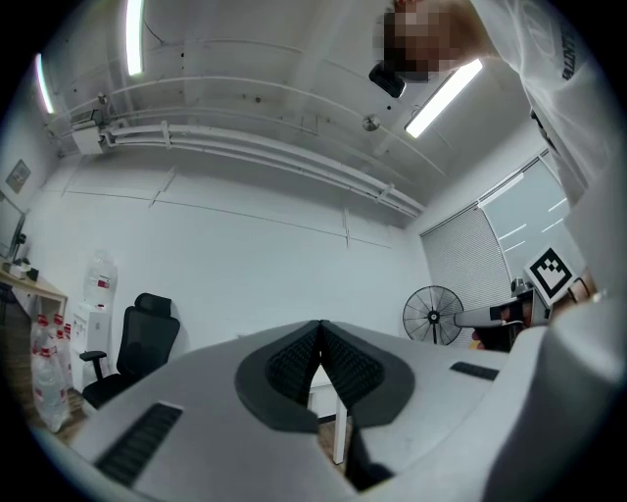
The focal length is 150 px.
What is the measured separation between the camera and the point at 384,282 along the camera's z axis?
184.3cm

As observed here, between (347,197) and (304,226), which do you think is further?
(347,197)

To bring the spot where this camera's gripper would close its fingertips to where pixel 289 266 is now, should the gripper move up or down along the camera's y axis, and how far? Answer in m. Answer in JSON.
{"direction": "down", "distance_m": 0.107}

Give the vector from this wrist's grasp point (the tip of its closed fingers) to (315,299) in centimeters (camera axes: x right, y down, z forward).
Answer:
(0.9, 44.0, 132.6)

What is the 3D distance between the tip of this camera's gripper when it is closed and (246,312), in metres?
1.30

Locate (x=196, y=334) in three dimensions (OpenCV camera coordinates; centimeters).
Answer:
(-97.4, 70.0, 92.9)

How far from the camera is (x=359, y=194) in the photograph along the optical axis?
2.44 meters

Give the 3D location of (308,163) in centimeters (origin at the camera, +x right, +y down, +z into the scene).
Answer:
(-7.0, -100.2, 154.8)

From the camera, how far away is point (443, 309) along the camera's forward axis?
1337 mm

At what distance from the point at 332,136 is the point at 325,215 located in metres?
1.35

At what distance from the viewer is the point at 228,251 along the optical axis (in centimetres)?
130.6

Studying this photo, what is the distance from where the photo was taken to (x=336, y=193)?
7.275 ft

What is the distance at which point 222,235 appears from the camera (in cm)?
133.7

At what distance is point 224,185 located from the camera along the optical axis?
156.7 cm

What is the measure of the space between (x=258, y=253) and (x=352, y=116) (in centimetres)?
238.4

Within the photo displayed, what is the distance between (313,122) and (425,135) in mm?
1850

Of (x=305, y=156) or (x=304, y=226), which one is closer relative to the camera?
(x=305, y=156)

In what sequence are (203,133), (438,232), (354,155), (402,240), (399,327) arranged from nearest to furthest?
(203,133) → (399,327) → (438,232) → (354,155) → (402,240)

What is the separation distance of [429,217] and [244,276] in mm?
2758

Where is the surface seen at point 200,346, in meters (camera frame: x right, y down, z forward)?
(-0.936, 0.792, 0.905)

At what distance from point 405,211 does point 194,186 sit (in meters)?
3.02

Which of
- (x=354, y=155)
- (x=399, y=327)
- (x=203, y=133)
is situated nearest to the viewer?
(x=203, y=133)

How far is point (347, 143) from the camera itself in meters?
2.09

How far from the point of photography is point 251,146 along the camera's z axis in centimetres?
132.9

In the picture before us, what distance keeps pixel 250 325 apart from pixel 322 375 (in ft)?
2.37

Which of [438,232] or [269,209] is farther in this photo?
[438,232]

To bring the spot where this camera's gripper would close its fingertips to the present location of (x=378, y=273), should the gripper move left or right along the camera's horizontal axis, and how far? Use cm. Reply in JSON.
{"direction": "right", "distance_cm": 85.4}
